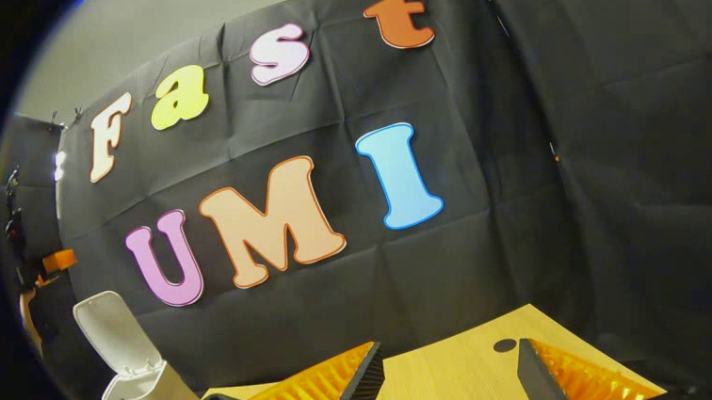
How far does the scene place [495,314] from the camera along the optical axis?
2.787ft

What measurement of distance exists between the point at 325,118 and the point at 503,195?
61.1 centimetres

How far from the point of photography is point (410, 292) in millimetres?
867

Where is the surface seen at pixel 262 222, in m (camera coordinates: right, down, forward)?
(-0.284, 0.067, 0.901)

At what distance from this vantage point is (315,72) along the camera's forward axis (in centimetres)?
94.0

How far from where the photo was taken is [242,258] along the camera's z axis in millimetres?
891

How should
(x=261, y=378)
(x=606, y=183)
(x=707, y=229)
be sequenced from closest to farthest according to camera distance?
1. (x=707, y=229)
2. (x=606, y=183)
3. (x=261, y=378)

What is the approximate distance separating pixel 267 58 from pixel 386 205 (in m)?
0.711

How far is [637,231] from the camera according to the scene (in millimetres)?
616

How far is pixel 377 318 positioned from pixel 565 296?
678 mm

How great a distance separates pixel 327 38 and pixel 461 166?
68.3cm

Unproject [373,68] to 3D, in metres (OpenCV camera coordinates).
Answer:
(0.029, -0.488, 0.936)

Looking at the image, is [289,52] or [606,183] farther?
[289,52]

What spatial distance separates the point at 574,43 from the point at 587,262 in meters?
0.850

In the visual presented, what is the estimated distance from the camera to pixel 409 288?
2.845ft

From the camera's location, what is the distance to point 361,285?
2.881 ft

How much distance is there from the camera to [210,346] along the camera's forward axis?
84.2 cm

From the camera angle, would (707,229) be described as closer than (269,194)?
Yes

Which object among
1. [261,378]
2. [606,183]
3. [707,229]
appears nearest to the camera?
[707,229]

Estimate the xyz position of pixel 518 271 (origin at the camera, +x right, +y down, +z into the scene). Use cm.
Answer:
(51.0, 25.3, 86.2)

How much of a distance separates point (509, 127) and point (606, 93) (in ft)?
1.130

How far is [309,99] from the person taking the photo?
930mm

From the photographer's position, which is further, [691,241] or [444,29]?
[444,29]
